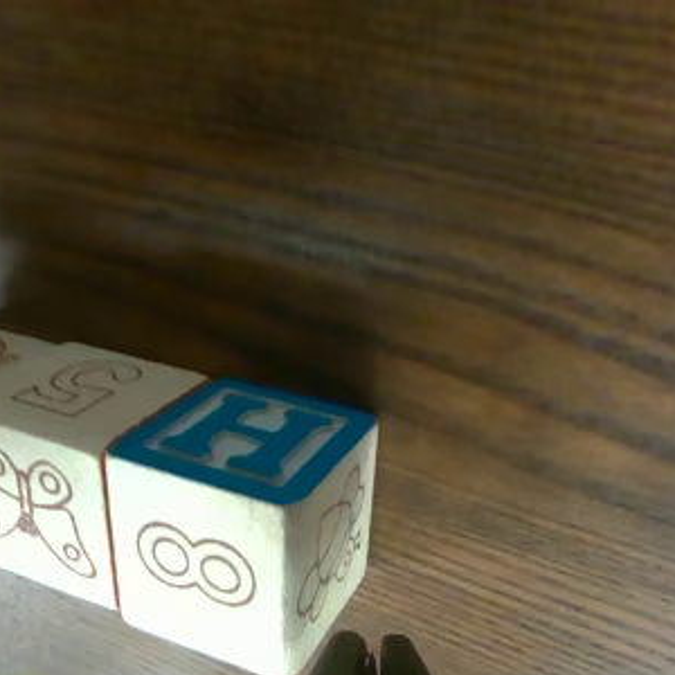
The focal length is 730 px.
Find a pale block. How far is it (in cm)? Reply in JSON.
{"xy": [30, 426], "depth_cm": 10.4}
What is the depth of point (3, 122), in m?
0.122
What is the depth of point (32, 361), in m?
0.126
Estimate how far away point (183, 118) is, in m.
0.109
